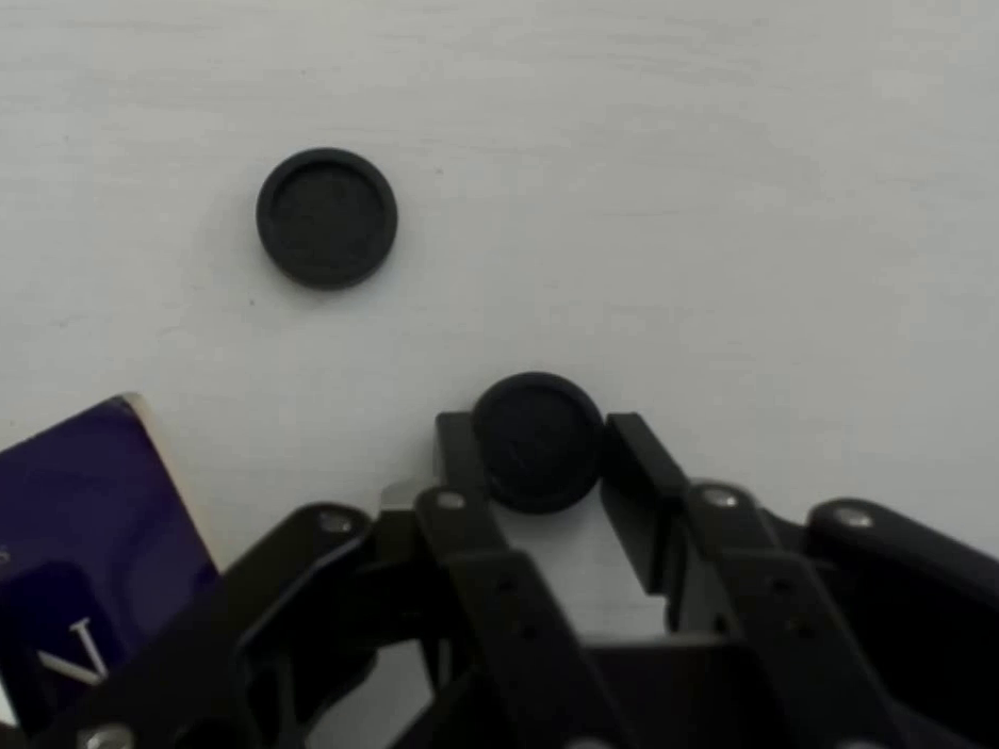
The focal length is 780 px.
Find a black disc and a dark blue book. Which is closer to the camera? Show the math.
Black disc: pixel (325, 204), depth ≈ 17.4 cm
Dark blue book: pixel (50, 539), depth ≈ 13.5 cm
Comparison: 13.5 < 17.4
Closer: dark blue book
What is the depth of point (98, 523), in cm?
13.6
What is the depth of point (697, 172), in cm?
18.7
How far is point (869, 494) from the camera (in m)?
0.180
